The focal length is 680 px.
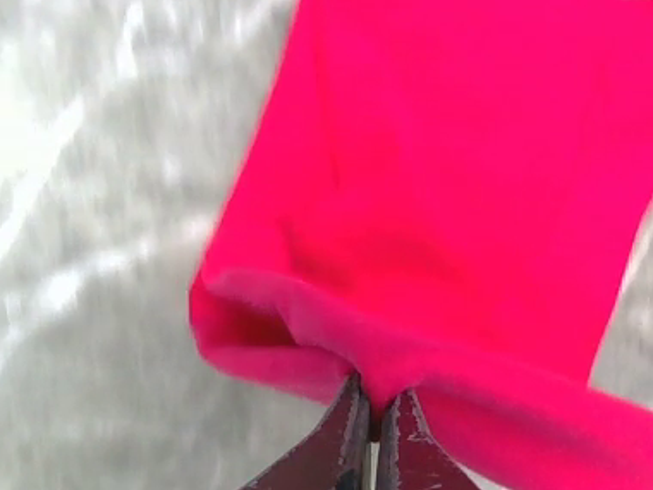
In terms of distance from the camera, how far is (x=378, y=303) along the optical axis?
32.3 centimetres

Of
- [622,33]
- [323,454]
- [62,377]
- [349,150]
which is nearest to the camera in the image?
[323,454]

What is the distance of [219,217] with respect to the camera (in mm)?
307

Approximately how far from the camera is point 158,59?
298 millimetres

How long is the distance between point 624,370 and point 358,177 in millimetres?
219

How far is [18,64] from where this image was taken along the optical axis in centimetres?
27.9

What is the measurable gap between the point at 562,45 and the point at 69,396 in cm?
30.4

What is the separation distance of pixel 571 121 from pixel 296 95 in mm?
159

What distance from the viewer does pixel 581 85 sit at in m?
0.37

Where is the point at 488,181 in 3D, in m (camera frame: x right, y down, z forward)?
(0.085, -0.033, 0.350)

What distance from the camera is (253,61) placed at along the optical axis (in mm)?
312

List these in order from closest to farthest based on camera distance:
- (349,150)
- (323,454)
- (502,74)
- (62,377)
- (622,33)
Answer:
(323,454) < (62,377) < (349,150) < (502,74) < (622,33)

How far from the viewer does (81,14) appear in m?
0.29

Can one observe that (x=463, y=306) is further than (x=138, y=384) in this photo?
Yes

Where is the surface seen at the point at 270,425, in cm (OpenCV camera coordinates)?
(-2.6, 8.6, 31.7)

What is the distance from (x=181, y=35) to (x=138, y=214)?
7.7cm

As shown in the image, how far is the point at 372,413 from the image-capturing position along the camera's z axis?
126 millimetres

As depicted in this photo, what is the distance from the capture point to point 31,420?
0.921 ft

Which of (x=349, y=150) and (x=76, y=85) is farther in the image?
(x=349, y=150)

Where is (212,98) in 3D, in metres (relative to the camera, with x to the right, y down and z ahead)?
(-0.048, -0.062, 0.306)

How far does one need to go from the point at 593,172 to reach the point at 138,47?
250 mm

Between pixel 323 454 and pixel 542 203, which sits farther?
pixel 542 203

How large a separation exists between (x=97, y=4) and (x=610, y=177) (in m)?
0.28
